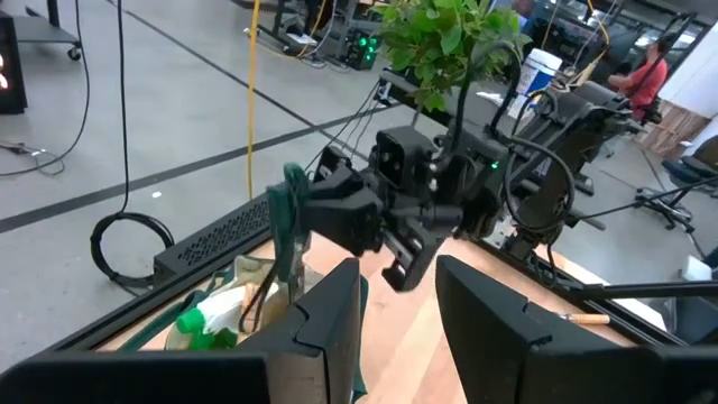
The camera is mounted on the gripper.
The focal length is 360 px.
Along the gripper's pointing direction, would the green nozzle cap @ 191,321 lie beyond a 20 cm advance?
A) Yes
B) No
B
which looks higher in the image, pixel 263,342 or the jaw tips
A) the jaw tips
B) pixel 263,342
A
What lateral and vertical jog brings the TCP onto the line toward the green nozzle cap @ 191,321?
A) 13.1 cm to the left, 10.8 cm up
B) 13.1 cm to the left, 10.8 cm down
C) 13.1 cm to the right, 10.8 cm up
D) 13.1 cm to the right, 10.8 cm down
B
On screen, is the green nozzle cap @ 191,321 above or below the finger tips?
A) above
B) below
B
